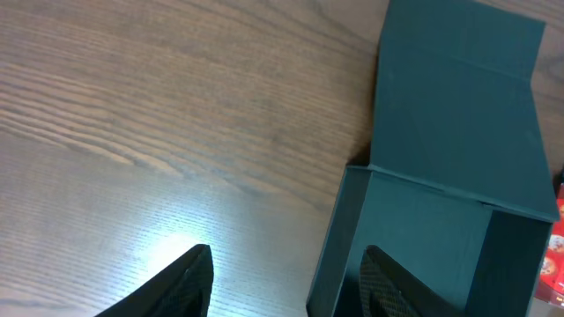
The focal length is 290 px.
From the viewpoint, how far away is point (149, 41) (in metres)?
0.336

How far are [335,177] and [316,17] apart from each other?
196 millimetres

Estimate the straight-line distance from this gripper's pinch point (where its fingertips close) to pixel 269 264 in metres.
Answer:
0.270

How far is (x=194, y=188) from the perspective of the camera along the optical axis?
0.341 meters

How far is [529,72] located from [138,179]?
502 mm

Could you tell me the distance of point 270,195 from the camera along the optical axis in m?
0.346

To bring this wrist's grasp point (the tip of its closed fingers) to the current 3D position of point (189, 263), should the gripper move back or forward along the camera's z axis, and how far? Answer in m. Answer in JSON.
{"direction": "back", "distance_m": 0.018}

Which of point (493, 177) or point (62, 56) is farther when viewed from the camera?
point (62, 56)

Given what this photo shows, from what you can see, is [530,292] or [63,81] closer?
[530,292]

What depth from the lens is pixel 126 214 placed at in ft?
1.107

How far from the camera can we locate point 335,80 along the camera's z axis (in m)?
0.348

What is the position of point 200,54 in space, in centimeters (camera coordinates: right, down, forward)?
(-9.9, -12.5, 33.9)

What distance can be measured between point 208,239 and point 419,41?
355 mm

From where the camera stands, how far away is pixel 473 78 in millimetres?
345

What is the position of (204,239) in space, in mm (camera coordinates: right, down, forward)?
(-96, 96, 343)

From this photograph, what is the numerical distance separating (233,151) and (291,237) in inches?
4.90

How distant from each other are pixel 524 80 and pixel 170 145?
44.8cm

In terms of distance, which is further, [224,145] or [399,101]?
[224,145]

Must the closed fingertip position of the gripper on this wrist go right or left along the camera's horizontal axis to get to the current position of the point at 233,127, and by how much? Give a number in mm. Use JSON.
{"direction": "left", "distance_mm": 60}

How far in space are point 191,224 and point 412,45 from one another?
0.346 meters

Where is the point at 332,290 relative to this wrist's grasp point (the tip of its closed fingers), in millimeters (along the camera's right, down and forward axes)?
(50, 99, 193)

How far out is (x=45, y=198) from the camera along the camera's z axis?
33.2 centimetres

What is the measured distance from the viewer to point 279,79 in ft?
1.130

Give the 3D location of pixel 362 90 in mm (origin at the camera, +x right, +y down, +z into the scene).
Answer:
(96, -84, 350)

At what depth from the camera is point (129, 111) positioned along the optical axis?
0.336 meters
